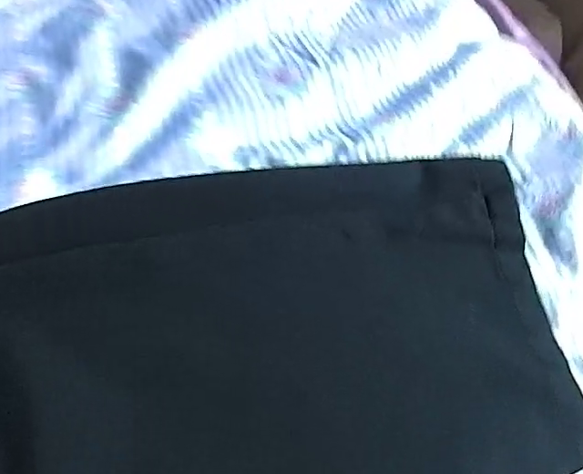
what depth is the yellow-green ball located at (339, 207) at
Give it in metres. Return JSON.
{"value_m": null}
For this image, determine the depth of the spot at (6, 293). Give it in metres. Return JSON.
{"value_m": 0.226}
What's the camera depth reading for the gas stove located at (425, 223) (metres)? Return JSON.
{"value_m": null}
Tell me how far into the scene the black pants located at (89, 382) sits, measured from the camera. Give it in metres. Return JSON.
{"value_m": 0.217}
Where in the image can you see the striped floral bedsheet? Return JSON.
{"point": [144, 63]}
